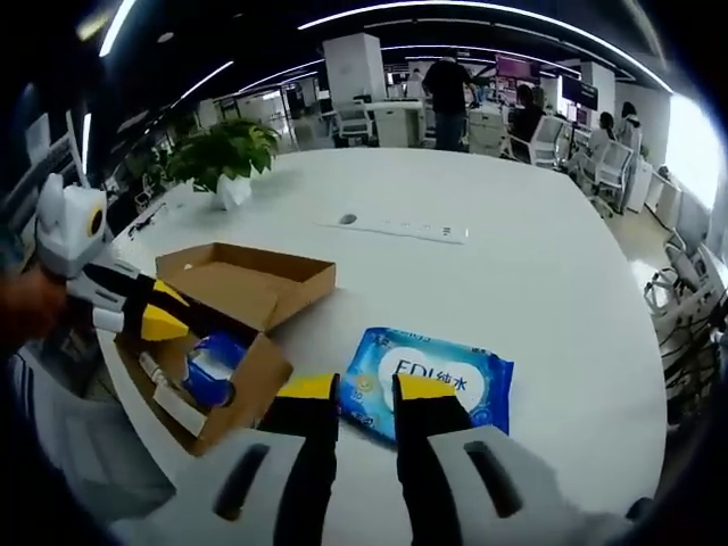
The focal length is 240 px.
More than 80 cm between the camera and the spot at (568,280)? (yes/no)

no

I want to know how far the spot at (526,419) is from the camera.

The camera depth at the spot at (526,419) is 18.2 cm.

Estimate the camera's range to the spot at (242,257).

By my estimate, the spot at (242,257) is 41.5 cm from the camera.

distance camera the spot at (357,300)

Looking through the camera, the spot at (357,300) is about 35.0 cm away.

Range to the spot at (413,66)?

Relative to the camera, the spot at (413,66) sits at a depth of 415.4 cm.

